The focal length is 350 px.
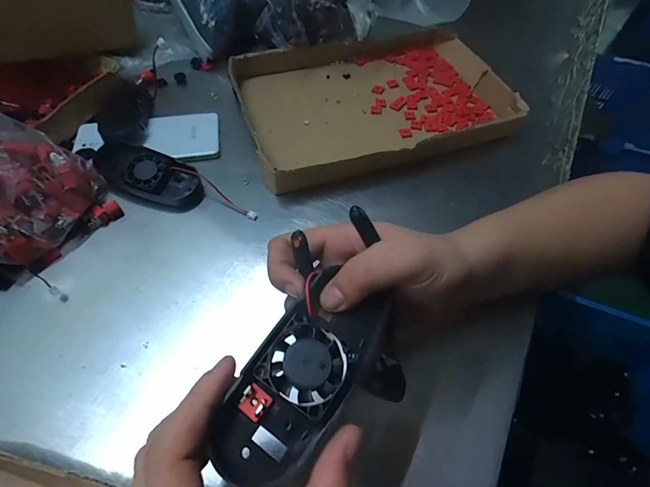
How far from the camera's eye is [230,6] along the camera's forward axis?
0.497 m

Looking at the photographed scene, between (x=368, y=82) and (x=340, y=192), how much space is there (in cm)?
20.2

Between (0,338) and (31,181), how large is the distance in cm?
13.7

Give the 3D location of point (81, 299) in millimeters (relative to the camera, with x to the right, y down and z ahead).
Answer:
(-215, 50, 311)

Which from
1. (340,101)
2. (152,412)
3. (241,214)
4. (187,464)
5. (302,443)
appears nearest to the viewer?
(187,464)

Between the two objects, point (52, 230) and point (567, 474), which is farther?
point (567, 474)

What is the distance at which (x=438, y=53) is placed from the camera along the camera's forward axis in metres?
0.529

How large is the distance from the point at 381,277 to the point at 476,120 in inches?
13.72

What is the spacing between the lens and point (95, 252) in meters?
0.338

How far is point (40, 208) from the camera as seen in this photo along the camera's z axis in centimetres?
31.4

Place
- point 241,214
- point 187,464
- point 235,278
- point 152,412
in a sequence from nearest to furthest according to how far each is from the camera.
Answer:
point 187,464, point 152,412, point 235,278, point 241,214

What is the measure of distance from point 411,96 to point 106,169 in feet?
1.239

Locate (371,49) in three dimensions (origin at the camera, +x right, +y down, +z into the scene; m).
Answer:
(0.067, -0.281, 0.511)

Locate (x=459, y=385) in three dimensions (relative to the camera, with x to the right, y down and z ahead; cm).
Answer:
(13.0, 13.8, 34.1)

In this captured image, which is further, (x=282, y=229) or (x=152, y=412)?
(x=282, y=229)

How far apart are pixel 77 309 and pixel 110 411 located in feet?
0.334

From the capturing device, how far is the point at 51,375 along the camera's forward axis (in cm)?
27.1

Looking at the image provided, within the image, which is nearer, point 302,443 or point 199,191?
point 302,443

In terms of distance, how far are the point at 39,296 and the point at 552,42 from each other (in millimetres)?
1273

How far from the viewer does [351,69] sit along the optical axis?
50.0cm

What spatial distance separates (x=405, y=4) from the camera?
56.3 centimetres

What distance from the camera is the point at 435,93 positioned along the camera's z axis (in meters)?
0.471

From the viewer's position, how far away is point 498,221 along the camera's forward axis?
25.7cm
